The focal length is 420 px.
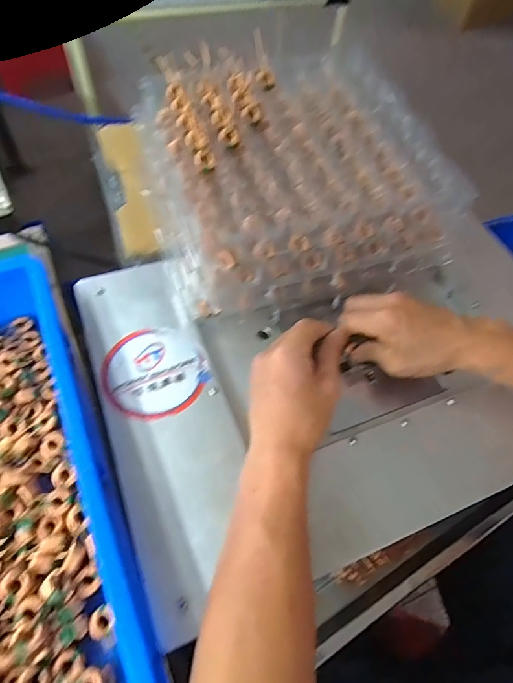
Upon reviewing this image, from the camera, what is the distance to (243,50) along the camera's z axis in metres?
1.423

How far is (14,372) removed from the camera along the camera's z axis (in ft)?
1.318

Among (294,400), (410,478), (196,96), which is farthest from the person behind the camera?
(196,96)

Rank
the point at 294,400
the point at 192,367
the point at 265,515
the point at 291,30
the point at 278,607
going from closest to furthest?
the point at 278,607 < the point at 265,515 < the point at 294,400 < the point at 192,367 < the point at 291,30

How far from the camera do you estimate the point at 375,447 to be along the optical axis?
1.207ft

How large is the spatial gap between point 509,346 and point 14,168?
5.024ft

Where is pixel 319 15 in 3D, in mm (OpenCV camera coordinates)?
(203, -1053, 1337)

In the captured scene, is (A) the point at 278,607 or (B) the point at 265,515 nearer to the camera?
(A) the point at 278,607

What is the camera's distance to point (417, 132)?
453 mm

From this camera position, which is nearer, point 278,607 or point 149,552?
point 278,607

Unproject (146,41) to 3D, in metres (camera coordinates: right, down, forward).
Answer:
(-0.399, -1.088, 1.501)

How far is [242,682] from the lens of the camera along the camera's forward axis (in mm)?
234

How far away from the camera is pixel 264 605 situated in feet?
0.856

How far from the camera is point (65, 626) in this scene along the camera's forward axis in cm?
29.9

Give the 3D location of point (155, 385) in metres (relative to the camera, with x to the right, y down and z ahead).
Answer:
(-0.095, 0.042, 0.389)

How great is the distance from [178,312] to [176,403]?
100 mm

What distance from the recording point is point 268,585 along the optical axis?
0.880 ft

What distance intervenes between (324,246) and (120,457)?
27.4 centimetres

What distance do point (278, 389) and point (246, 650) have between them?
0.168 meters

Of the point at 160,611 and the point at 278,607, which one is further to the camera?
the point at 160,611

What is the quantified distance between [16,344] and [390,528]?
0.398 meters

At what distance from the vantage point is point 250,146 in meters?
0.456

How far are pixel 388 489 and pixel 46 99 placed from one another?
1.598m
